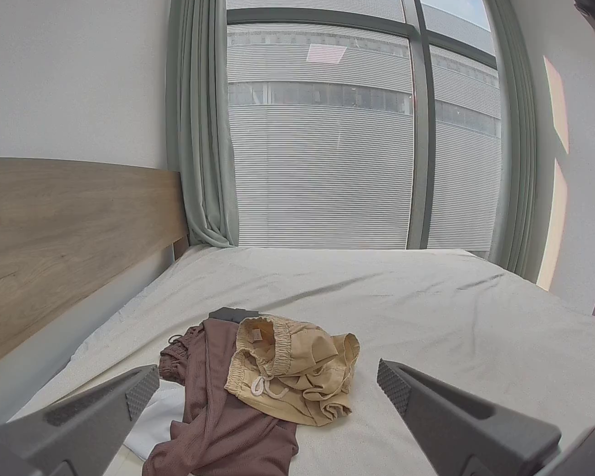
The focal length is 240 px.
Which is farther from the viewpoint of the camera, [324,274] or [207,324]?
[324,274]

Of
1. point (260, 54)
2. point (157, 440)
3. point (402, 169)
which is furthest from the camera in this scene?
point (402, 169)

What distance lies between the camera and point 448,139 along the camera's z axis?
1.530 m

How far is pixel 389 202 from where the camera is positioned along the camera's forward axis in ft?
5.548

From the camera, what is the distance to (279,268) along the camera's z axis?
3.629 feet

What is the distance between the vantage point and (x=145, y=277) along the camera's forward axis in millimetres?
934

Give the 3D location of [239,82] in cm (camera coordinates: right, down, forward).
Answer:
(-35.7, -104.9, 139.4)

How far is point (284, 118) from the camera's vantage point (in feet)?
4.866

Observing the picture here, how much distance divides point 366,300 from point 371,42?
1800 millimetres

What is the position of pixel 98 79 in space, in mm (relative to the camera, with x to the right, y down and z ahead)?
(-671, -573, 556)

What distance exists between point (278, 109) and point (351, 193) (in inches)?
29.72

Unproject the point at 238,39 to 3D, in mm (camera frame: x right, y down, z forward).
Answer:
(-365, -1395, 1330)

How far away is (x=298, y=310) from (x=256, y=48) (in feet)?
5.528

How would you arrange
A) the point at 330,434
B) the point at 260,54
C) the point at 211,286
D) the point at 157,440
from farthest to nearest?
1. the point at 260,54
2. the point at 211,286
3. the point at 330,434
4. the point at 157,440

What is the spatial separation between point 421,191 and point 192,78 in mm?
1655

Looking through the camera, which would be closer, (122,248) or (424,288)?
(122,248)

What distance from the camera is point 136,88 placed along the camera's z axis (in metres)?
0.817

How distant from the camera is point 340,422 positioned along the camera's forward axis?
0.356 metres

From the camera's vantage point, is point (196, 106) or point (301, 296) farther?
point (196, 106)

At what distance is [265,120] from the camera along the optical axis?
146.9 cm

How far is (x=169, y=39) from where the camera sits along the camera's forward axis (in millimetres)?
1077

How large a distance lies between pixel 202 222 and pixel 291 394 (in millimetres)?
1144

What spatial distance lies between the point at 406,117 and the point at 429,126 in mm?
194
